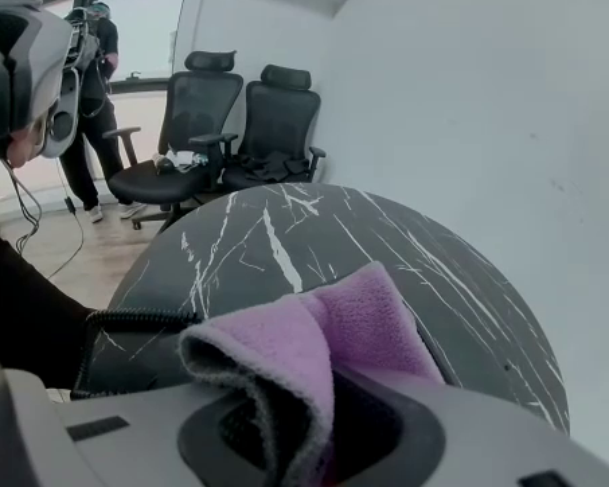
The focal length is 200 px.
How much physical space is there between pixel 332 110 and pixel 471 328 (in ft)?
4.593

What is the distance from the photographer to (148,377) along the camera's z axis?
0.426 ft

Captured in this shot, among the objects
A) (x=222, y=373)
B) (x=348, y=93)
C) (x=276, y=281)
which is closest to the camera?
(x=222, y=373)

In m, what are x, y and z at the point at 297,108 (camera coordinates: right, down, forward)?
(-0.053, -0.927, 1.271)

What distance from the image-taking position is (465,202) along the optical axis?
53.3 centimetres

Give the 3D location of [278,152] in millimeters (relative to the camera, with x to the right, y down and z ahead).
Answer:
(-177, -622, 1340)

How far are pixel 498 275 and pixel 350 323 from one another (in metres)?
0.573

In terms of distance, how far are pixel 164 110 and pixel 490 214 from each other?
1.728 metres

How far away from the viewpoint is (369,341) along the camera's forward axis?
0.325 feet

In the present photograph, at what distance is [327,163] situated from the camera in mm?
1318

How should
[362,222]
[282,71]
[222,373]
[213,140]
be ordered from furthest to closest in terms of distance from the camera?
1. [282,71]
2. [213,140]
3. [362,222]
4. [222,373]

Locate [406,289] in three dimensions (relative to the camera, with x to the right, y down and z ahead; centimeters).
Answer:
(15.7, 7.0, 28.5)

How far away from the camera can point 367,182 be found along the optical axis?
972 millimetres

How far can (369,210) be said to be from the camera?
0.474 m

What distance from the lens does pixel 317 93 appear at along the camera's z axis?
4.399ft

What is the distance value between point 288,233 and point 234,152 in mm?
1295

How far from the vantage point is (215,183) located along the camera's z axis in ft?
3.540

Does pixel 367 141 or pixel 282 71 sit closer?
pixel 367 141

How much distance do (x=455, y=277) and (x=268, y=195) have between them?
41.8 centimetres

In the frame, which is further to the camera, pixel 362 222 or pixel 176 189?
pixel 176 189

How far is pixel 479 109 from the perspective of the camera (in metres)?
0.454

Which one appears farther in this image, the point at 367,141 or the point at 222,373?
the point at 367,141

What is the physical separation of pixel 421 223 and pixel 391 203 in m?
0.104
